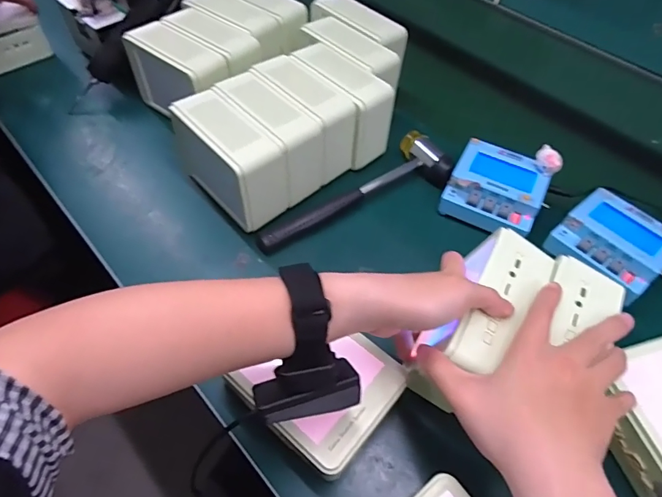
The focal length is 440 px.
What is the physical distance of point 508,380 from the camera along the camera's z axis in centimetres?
28.7

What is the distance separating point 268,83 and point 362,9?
0.694ft

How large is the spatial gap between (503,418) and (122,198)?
1.636 ft

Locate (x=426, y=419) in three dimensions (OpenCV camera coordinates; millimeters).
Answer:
(86, 155, 399)

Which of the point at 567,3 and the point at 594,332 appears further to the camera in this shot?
the point at 567,3

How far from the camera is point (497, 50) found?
999 millimetres

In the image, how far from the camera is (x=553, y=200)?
512 millimetres

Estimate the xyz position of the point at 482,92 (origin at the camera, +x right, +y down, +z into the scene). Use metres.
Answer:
(0.253, -0.259, 0.735)

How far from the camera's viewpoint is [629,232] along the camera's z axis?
1.543 feet

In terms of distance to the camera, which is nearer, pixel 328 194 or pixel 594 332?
pixel 594 332

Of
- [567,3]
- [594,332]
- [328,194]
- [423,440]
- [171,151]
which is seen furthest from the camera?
[567,3]

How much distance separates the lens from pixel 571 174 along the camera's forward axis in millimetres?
640

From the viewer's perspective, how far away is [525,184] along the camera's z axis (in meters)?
0.504

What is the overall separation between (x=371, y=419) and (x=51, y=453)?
0.215 metres

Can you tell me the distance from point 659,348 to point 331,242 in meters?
0.333

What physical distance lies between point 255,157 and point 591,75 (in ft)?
2.508

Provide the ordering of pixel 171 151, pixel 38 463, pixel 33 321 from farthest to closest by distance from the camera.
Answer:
pixel 171 151
pixel 33 321
pixel 38 463

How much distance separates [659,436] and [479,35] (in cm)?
93.4

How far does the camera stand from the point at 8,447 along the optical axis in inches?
7.50

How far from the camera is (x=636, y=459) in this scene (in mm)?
347

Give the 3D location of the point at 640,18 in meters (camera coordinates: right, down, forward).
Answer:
(0.594, -0.440, 0.845)

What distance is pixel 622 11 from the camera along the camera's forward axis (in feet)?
2.856

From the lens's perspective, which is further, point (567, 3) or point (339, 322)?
point (567, 3)
